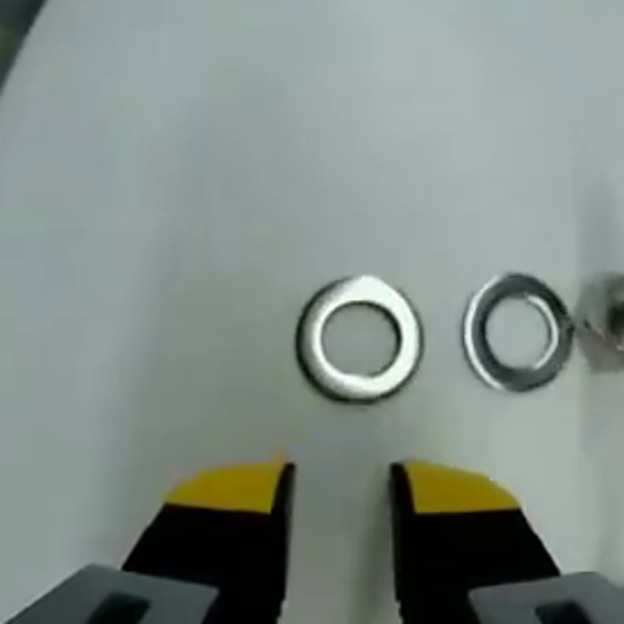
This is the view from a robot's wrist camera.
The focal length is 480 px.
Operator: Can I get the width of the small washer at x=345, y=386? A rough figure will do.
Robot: Around 3 centimeters.
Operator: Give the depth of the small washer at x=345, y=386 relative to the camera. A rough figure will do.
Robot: Around 13 centimeters.
